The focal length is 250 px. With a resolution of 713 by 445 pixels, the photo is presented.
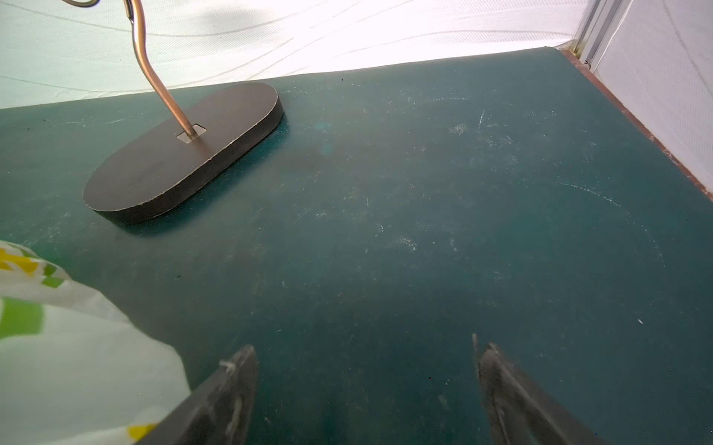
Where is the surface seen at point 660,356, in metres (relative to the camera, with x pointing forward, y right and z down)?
(0.134, 0.158, 0.070)

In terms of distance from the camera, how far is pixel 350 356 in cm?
15.2

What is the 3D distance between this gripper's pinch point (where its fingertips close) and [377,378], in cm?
6.0

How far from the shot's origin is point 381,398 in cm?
13.8

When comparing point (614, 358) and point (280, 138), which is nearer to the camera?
point (614, 358)

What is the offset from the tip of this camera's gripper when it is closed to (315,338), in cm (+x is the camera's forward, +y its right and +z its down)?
(6.5, -3.3, 2.2)

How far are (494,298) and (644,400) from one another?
0.076m

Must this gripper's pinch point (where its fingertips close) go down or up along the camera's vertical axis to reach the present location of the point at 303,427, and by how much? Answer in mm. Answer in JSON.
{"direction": "down", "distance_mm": 55}

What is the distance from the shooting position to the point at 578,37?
1.119 feet

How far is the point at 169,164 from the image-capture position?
260mm

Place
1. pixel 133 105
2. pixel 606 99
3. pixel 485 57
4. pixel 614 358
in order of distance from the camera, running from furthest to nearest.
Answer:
pixel 133 105, pixel 485 57, pixel 606 99, pixel 614 358

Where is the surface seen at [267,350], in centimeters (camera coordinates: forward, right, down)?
(15.9, -6.2, 7.9)

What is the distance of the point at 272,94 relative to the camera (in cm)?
32.2

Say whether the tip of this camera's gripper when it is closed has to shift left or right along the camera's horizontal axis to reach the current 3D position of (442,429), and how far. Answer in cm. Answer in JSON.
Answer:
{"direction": "right", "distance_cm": 3.9}

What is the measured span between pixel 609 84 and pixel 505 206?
0.260 meters

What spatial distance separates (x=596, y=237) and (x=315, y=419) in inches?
8.42

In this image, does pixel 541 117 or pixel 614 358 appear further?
pixel 541 117

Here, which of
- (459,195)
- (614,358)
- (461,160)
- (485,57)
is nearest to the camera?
(614,358)

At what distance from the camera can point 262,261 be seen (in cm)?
19.8

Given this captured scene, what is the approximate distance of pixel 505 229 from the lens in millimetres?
189

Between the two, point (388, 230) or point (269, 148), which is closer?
point (388, 230)

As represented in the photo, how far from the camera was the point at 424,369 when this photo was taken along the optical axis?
0.143 meters

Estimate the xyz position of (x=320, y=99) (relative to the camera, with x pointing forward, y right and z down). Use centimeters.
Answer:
(33.5, -6.0, -14.8)

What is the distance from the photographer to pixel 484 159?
0.769ft

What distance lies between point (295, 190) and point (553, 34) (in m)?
0.400

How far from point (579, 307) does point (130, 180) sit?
39.3 cm

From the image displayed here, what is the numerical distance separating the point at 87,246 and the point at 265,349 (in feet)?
0.694
